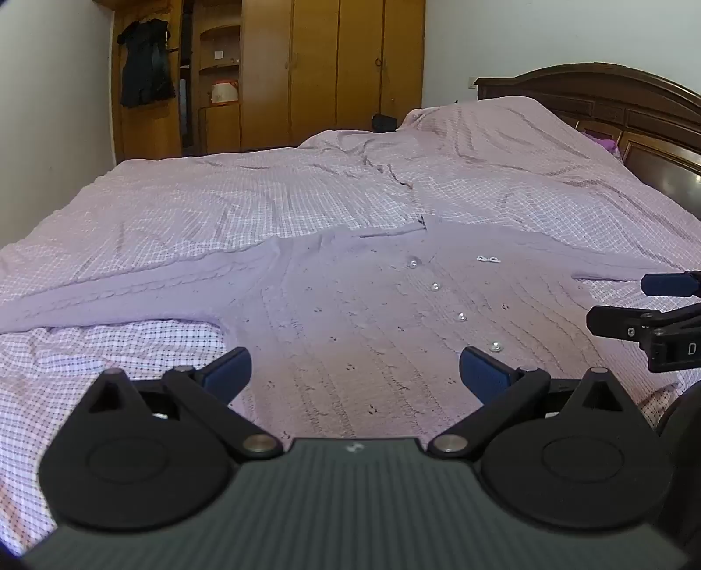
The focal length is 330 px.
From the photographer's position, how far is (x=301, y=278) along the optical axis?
1.324ft

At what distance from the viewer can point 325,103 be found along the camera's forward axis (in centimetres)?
274.0

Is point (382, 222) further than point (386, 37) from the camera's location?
No

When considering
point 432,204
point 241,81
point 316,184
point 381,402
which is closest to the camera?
point 381,402

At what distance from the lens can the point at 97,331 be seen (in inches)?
11.05

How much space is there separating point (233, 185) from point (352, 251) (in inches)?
21.46

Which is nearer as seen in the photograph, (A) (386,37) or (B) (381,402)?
(B) (381,402)

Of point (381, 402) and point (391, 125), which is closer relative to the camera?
point (381, 402)

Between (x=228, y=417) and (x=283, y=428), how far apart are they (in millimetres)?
159

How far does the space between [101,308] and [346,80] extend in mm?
3006

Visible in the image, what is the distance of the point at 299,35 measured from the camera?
2336 millimetres

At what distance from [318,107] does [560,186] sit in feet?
8.346

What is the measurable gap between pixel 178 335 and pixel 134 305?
96mm

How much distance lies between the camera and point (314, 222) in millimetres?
617

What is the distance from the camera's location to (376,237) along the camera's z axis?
55.0 centimetres

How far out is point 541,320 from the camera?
1.060ft

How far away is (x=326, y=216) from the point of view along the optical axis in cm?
64.6

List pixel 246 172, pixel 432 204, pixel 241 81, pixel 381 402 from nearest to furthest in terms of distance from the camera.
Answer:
pixel 381 402
pixel 432 204
pixel 246 172
pixel 241 81

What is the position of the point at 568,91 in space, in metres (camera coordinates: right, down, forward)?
(1.117, -0.944, 1.256)

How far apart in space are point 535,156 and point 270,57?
2.448 metres

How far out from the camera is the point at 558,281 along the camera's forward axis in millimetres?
409

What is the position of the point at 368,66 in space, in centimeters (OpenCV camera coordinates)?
(10.5, -194.8, 268.8)

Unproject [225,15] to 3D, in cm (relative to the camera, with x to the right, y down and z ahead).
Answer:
(-137.0, -263.6, 237.9)
